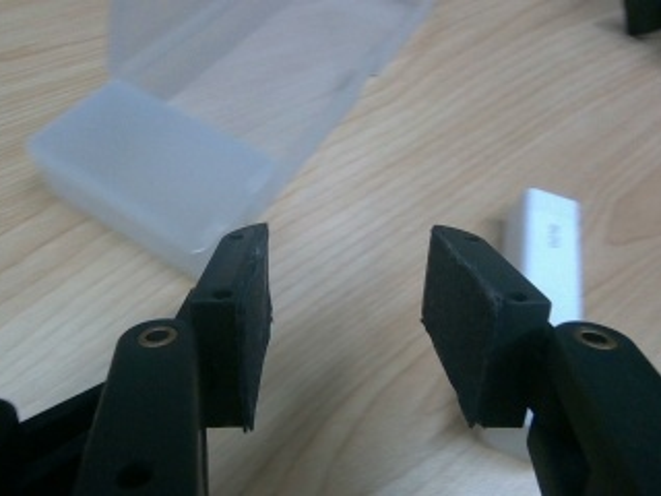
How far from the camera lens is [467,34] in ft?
0.835

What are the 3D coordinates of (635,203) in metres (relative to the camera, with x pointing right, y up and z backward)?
(0.131, 0.019, -0.198)

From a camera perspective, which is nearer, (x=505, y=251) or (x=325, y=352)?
(x=325, y=352)

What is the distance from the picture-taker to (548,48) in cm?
25.7

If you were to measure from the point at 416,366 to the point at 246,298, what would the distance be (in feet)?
0.271

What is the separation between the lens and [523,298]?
0.075 metres

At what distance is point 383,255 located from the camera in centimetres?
16.5

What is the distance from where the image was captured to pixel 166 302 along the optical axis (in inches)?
5.65

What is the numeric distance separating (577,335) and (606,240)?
136mm

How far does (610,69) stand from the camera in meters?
0.254

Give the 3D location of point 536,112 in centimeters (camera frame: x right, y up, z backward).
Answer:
(10.0, 6.6, -22.3)

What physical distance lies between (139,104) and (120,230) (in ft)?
0.148

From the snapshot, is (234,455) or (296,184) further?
(296,184)

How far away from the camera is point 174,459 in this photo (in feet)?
0.157

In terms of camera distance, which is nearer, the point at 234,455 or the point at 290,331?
the point at 234,455

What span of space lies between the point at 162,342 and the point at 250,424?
24mm

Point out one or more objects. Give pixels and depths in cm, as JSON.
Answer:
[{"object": "small white block", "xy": [544, 249], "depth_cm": 15.1}, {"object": "open case", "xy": [170, 168], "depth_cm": 14.2}]

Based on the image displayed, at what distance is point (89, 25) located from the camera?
215mm
